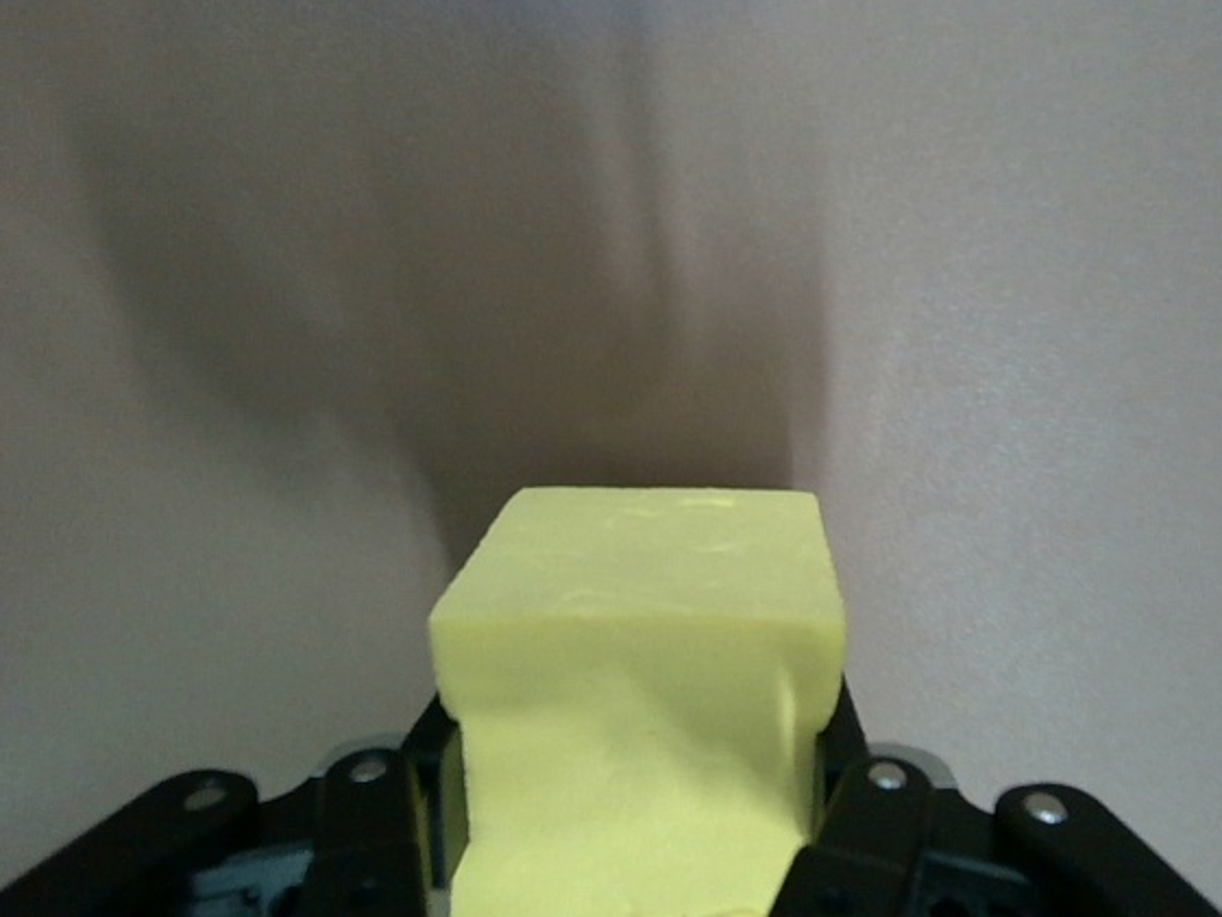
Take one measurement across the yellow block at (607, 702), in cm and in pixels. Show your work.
Physical size ≈ 5.8 cm
Endpoints: (445, 702), (833, 702)
Size in pixels = 833 - 445 = 388 px
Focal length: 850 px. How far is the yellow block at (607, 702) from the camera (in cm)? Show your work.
Depth = focal length · physical size / size in pixels = 850 · 5.8 / 388 = 12.7 cm
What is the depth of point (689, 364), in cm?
18.1
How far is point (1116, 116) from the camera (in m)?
0.16
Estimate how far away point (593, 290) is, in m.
0.18
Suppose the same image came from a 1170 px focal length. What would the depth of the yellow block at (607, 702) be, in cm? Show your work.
Depth = focal length · physical size / size in pixels = 1170 · 5.8 / 388 = 17.5 cm
